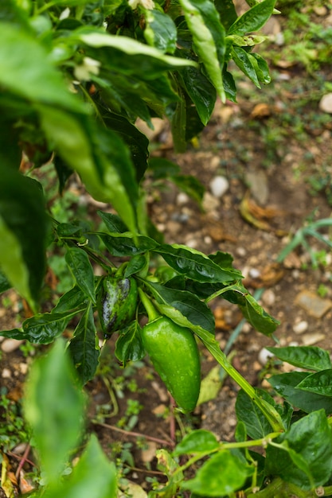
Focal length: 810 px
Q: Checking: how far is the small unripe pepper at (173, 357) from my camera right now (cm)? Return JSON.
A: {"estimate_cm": 63.1}
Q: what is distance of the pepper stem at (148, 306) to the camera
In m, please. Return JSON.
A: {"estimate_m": 0.639}
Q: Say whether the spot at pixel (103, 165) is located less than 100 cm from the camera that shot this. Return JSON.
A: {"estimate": true}
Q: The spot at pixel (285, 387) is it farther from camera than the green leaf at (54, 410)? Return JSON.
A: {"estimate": true}
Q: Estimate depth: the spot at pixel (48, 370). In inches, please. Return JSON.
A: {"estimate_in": 16.9}
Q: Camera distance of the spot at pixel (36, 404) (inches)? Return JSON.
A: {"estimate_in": 16.7}
